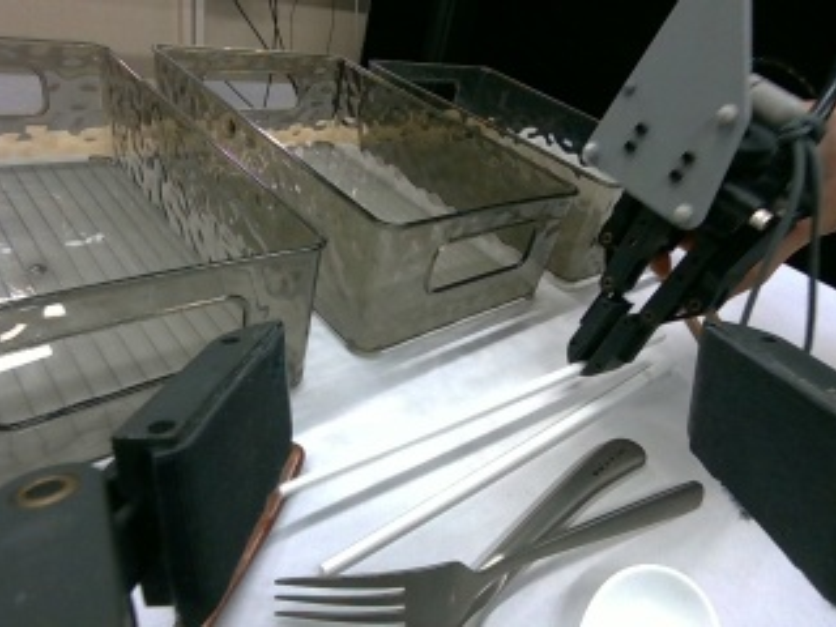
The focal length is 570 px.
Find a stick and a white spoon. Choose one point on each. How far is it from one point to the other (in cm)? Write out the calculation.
Stick: pixel (526, 450), depth ≈ 26.4 cm
White spoon: pixel (649, 594), depth ≈ 19.9 cm
Offset in the image plane ≈ 4.9 cm
Depth offset = 26.4 - 19.9 = 6.5 cm
Straight-line distance = sqrt(offset in the image plane^2 + depth offset^2) = sqrt(4.9^2 + 6.5^2) = 8.1 cm
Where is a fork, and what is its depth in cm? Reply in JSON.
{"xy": [416, 596], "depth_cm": 18.2}
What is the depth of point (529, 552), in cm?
21.8
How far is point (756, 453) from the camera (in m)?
0.084
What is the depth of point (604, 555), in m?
0.228
